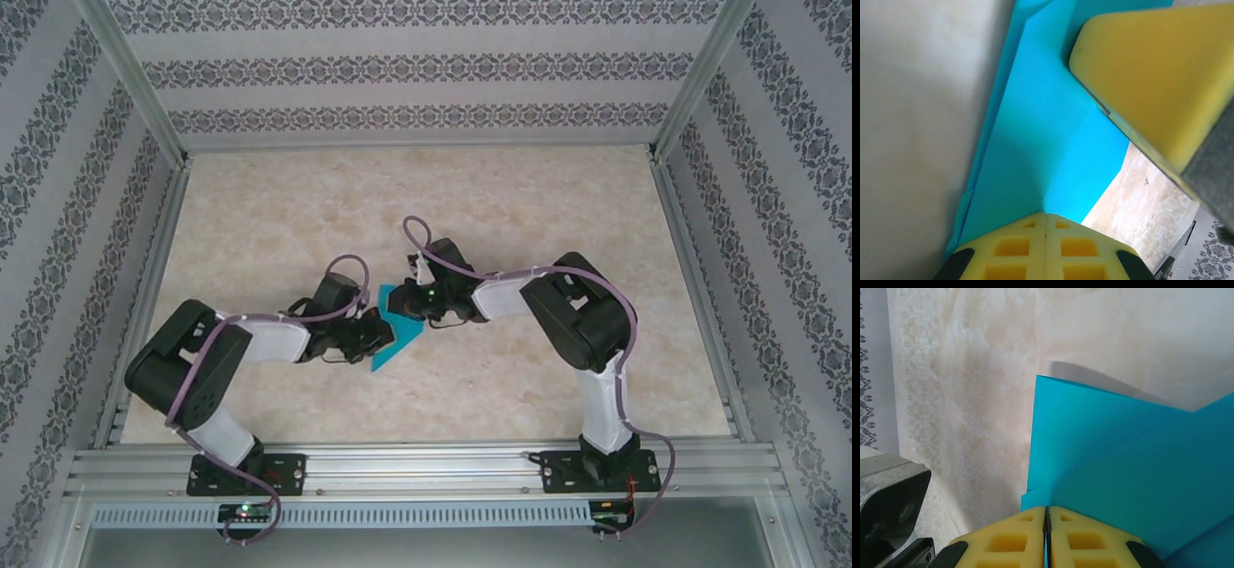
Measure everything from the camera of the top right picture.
> At what distance from the camera does the table seen at 918,117 appear, in cm?
4.9 cm
> which of the paper seen at 1041,146 and the surface at 878,214 does the camera see from farther away
the paper seen at 1041,146
> what is distance of the surface at 1021,198 to the camera
Answer in cm.
8.0 cm
> the depth at the surface at 1183,238, in cm?
53.1 cm
> So which is further, the surface at 1190,219 or the surface at 1118,202?
the surface at 1190,219
